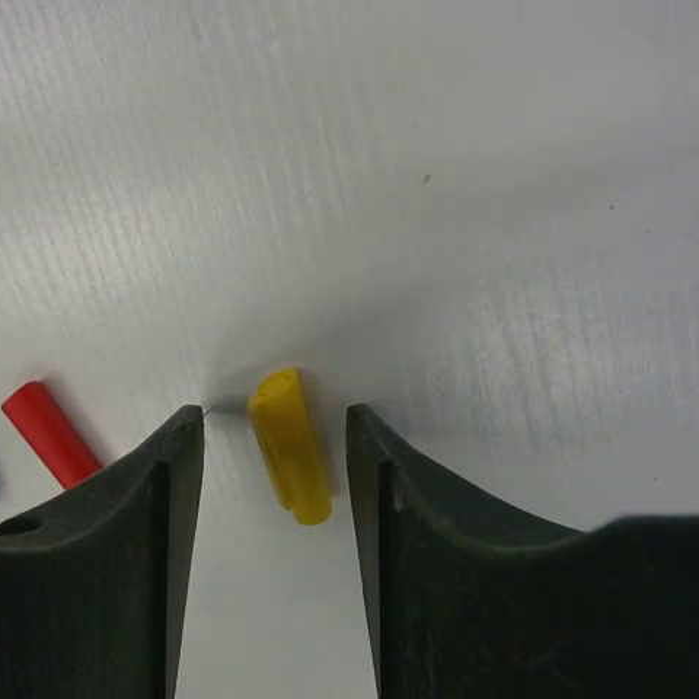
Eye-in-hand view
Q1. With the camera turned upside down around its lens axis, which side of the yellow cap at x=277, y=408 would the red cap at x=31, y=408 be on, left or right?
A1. right

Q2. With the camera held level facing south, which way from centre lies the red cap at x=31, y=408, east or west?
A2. east

